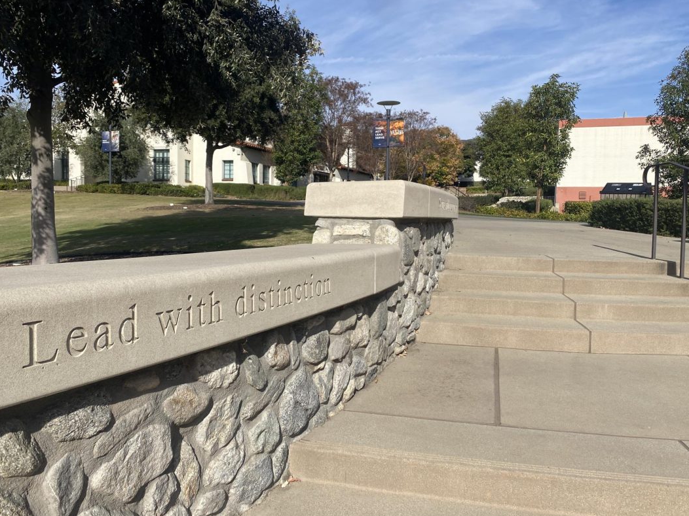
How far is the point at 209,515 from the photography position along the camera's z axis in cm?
243

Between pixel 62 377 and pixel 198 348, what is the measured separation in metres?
0.58

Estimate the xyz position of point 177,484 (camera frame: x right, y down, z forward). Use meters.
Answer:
(-0.68, 0.93, 2.25)

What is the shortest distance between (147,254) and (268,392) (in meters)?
7.81

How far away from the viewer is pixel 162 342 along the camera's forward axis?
2.03 meters

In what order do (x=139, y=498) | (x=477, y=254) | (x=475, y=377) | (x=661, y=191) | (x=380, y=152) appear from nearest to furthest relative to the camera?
(x=139, y=498) < (x=475, y=377) < (x=477, y=254) < (x=661, y=191) < (x=380, y=152)

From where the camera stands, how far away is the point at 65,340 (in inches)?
66.5

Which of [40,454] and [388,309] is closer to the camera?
[40,454]

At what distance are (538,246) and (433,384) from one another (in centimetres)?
477

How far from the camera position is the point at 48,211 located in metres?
7.99

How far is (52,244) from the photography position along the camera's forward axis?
319 inches

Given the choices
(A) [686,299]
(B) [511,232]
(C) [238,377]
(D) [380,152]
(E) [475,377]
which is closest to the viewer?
(C) [238,377]

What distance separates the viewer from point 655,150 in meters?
19.6

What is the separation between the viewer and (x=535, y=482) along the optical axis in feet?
8.72

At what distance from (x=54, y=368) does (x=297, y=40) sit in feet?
26.3

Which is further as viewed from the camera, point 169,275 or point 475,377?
point 475,377

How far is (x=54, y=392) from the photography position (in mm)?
1664

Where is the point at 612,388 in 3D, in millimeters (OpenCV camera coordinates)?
(1946, 952, 3892)

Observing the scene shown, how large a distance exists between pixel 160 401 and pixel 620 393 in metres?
3.17

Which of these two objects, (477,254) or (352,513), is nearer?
(352,513)

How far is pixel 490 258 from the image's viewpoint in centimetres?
656

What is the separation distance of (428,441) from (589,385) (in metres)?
1.65

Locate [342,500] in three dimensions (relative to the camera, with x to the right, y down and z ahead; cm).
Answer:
(-1, 124, 277)
